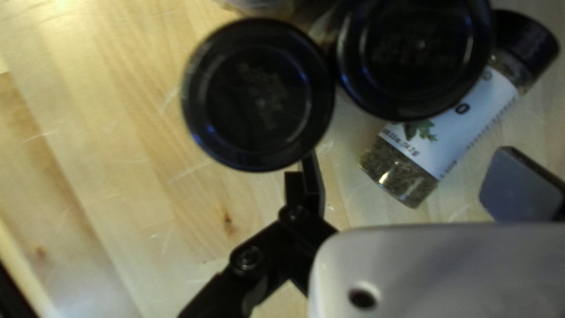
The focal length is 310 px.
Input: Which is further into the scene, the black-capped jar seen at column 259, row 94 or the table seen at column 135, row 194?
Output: The table
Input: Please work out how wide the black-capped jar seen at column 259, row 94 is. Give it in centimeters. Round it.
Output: 4 cm
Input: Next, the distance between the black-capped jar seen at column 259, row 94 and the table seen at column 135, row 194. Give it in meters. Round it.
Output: 0.16 m
